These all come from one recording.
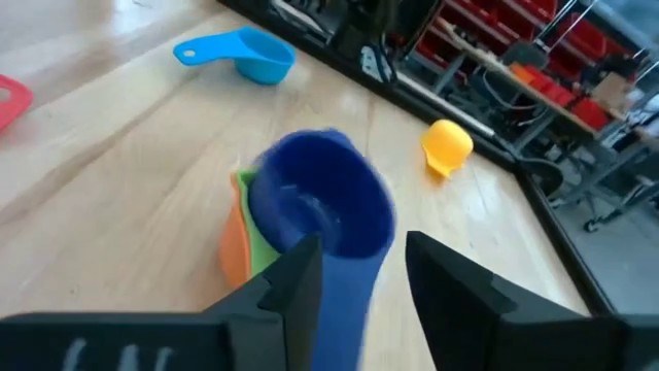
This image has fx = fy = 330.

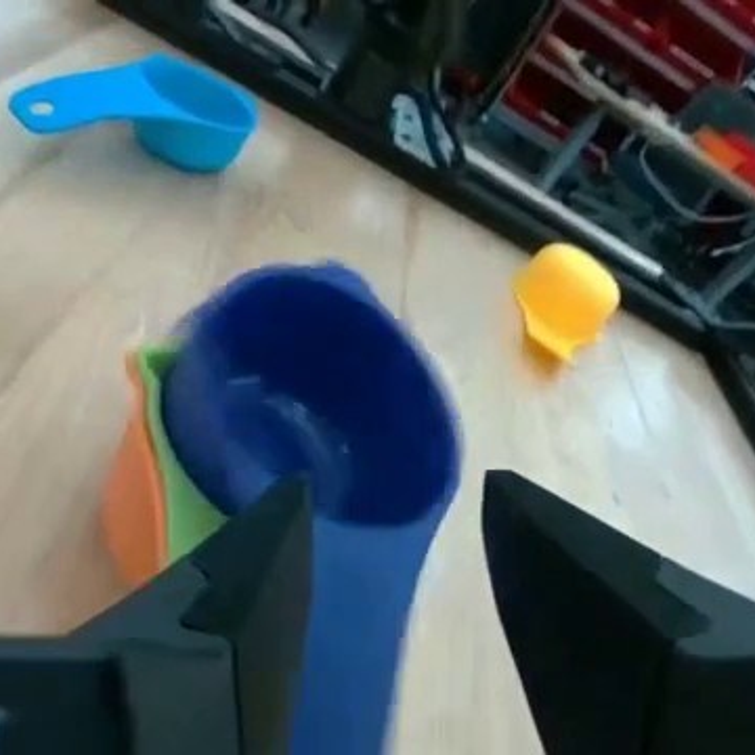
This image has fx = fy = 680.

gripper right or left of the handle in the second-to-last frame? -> right
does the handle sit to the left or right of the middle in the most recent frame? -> left
